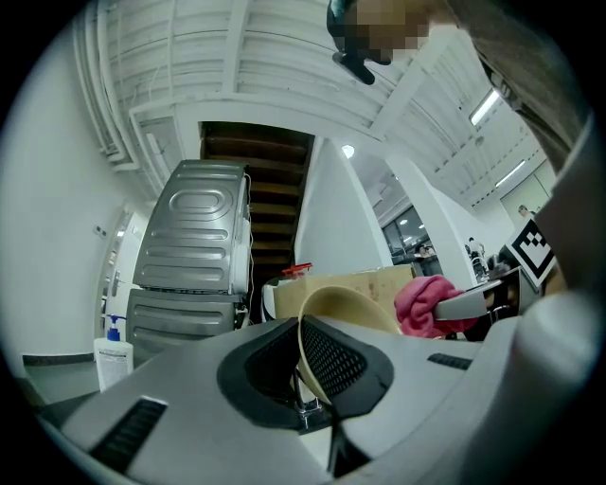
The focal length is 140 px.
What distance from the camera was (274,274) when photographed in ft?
7.601

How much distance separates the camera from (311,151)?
1.530 m

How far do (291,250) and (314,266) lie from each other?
58.8 cm

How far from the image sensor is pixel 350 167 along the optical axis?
116.1cm

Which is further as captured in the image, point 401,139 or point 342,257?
point 401,139

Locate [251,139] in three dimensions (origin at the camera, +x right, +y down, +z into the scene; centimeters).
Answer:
(-55.8, -110.8, 130.1)

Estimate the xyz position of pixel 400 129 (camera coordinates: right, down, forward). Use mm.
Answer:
(1326, -1545, 1422)

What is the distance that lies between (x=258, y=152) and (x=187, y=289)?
1556 mm

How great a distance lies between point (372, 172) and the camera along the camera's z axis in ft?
8.739

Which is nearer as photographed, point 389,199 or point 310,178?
point 310,178

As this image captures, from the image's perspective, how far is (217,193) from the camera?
2.282 feet

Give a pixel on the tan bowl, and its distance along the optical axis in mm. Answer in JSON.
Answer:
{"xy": [352, 308], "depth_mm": 142}

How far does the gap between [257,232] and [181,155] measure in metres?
1.367

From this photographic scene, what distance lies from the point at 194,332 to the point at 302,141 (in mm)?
1985

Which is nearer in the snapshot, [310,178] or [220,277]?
[220,277]

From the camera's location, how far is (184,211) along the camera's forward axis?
59.1 centimetres

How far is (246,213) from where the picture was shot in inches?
39.96

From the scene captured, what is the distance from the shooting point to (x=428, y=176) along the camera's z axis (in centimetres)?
194.1
